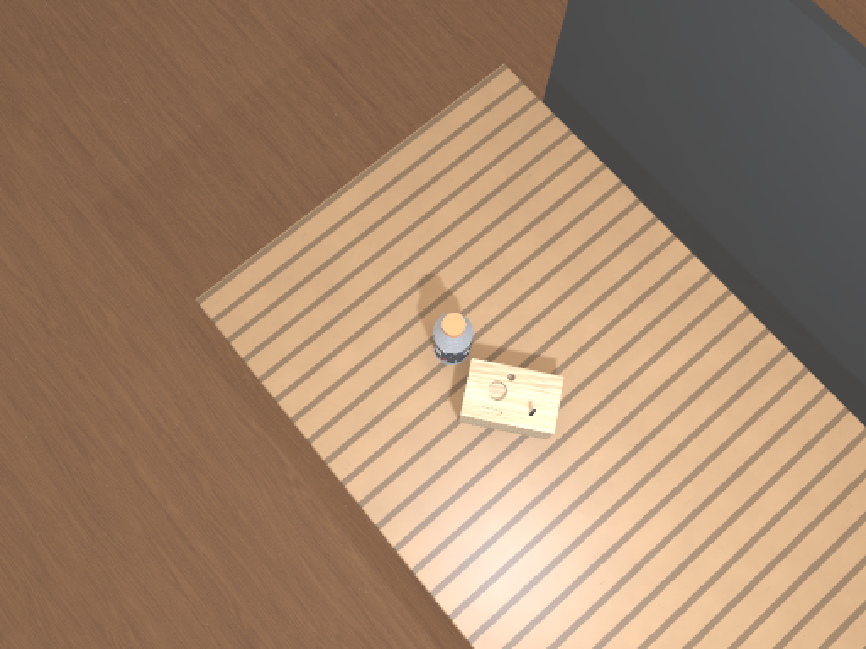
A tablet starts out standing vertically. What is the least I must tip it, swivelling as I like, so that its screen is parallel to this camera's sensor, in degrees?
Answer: approx. 76 deg
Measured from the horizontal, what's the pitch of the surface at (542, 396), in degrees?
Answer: approx. 0 deg
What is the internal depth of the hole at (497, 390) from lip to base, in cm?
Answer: approx. 1.1 cm
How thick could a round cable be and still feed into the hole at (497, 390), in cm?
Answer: approx. 2.6 cm
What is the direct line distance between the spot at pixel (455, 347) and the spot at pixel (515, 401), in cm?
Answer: approx. 10.6 cm
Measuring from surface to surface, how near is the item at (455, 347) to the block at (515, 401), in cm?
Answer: approx. 1.4 cm
